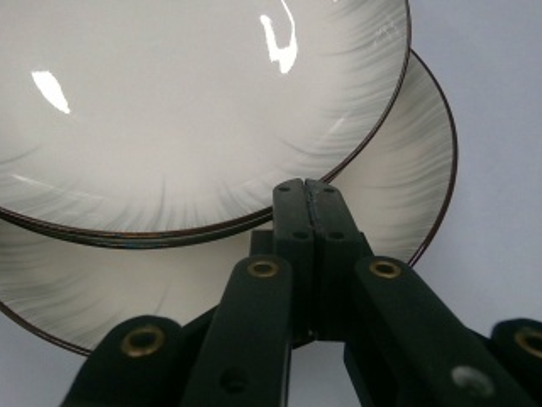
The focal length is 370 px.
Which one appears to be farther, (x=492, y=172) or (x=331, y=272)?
(x=492, y=172)

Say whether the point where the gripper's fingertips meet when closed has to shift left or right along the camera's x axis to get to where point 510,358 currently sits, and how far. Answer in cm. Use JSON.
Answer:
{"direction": "right", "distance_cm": 2.6}

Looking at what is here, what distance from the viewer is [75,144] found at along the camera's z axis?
0.495ft

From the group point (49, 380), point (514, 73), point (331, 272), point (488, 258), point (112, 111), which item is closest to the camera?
point (331, 272)

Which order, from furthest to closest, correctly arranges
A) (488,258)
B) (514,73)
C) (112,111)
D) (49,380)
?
(514,73) > (112,111) > (488,258) > (49,380)

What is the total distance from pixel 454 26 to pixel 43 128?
0.231 m

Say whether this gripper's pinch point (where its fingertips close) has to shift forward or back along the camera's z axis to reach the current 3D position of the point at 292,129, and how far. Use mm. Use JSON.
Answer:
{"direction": "forward", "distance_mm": 50}

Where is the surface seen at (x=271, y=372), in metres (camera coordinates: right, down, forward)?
(0.000, 0.022, 0.049)

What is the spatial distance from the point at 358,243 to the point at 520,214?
114 mm

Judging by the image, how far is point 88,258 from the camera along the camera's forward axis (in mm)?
120

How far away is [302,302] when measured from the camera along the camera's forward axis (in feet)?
0.264

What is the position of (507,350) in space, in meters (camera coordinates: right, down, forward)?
(0.036, 0.022, 0.056)

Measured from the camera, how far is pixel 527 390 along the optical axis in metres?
0.051

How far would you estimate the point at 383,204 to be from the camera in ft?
0.441

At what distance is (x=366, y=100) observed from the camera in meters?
0.150

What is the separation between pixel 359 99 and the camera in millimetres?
153

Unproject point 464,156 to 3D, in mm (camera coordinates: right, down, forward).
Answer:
(89, -21, 167)

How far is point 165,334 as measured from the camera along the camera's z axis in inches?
2.31

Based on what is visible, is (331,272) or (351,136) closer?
(331,272)

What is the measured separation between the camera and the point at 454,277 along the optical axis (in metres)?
0.136

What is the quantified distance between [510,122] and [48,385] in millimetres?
222

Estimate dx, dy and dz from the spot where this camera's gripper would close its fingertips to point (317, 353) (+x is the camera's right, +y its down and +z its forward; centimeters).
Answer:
(0.6, 4.3, 0.8)

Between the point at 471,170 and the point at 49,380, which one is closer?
the point at 49,380

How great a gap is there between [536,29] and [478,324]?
19.8 centimetres

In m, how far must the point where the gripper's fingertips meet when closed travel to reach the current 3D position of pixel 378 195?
0.041

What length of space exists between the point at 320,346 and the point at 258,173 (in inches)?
2.72

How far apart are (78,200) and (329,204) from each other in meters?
0.091
